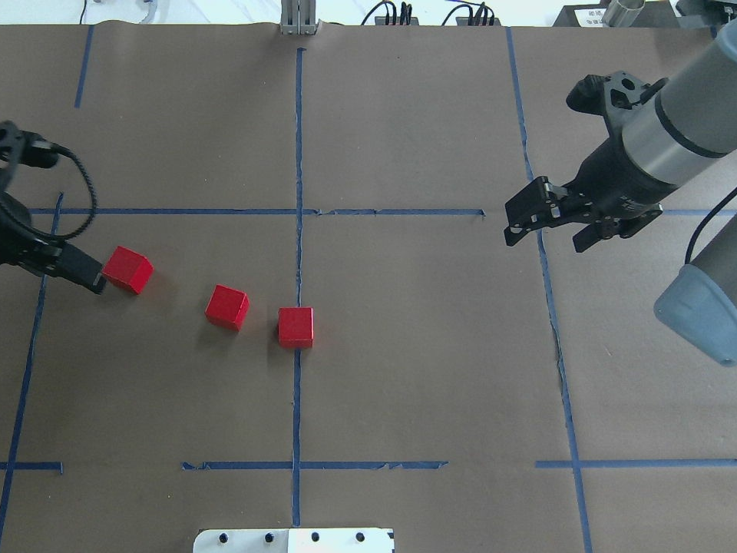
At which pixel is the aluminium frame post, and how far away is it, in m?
(297, 17), 0.990 m
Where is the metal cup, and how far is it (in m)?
(618, 13), 1.078 m
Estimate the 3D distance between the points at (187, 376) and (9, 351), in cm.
27.5
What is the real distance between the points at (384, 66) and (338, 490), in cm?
74.6
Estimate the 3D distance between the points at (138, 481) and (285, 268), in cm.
37.6
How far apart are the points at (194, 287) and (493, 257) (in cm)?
48.3
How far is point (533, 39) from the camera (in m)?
1.030
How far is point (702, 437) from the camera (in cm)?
77.8
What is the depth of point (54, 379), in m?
0.795
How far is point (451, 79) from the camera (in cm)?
99.5
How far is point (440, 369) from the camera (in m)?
0.805
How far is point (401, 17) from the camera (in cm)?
111.6
